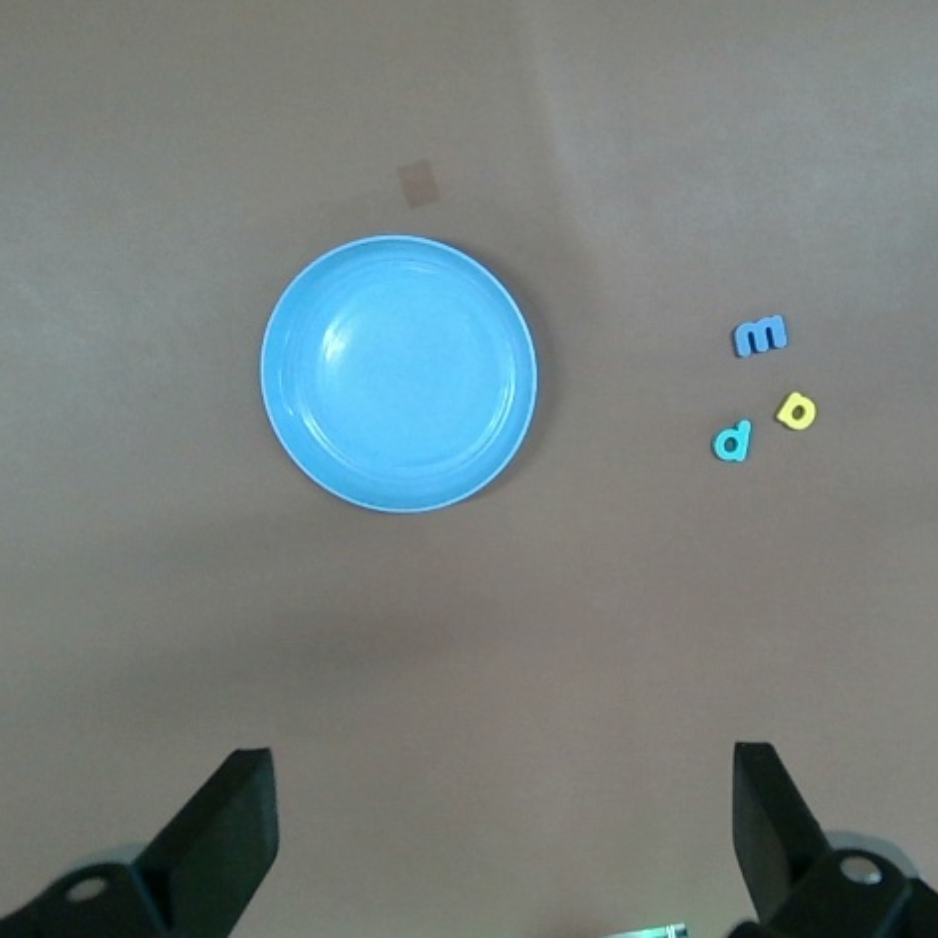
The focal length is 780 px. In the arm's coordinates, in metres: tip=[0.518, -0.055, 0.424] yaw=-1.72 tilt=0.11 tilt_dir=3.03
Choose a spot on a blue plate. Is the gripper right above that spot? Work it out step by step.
Blue plate: pixel (398, 348)
Spot straight below the gripper: (540, 439)
Error right in the picture: about -0.103 m
Error up in the picture: about 0.071 m
Picture right, in the arm's axes = (cos(yaw), sin(yaw)) = (cos(-1.72), sin(-1.72)) = (-0.149, -0.989)
Picture up, in the arm's axes = (-sin(yaw), cos(yaw)) = (0.989, -0.149)
Move = error right * picture right + error up * picture up = -0.103 * (-0.149, -0.989) + 0.071 * (0.989, -0.149) = (0.086, 0.091) m
New position = tip + move = (0.518, -0.055) + (0.086, 0.091) = (0.604, 0.036) m
Distance to move = sqrt(0.086^2 + 0.091^2) = 0.125 m
Lined up (within 0.02 m)? 0.125 >= 0.02, so no
